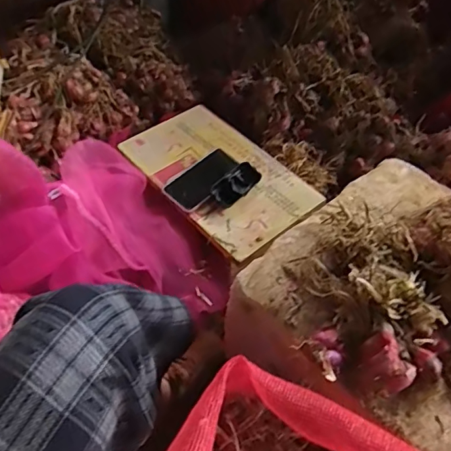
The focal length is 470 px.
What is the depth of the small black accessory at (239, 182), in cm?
90.4
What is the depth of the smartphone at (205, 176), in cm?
91.6
